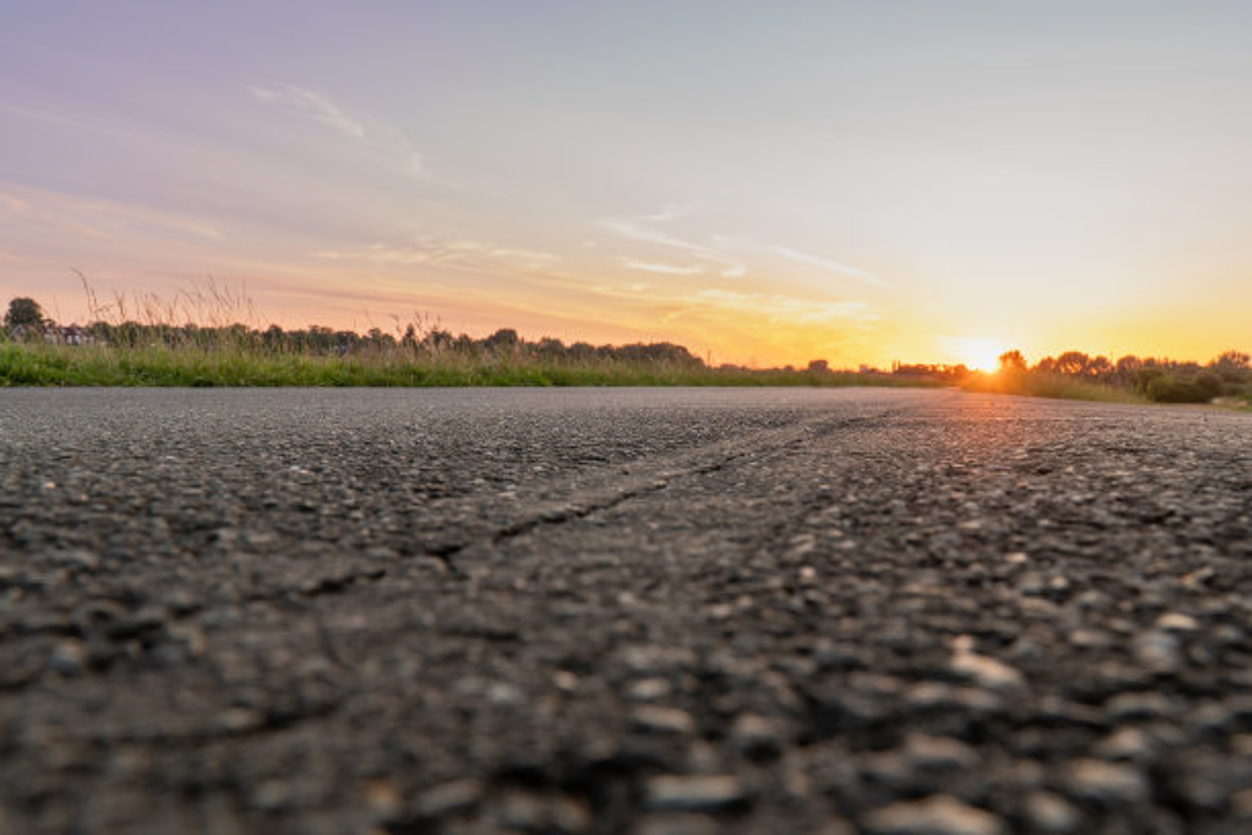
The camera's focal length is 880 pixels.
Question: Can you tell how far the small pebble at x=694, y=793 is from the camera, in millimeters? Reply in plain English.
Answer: It's about 98 mm away.

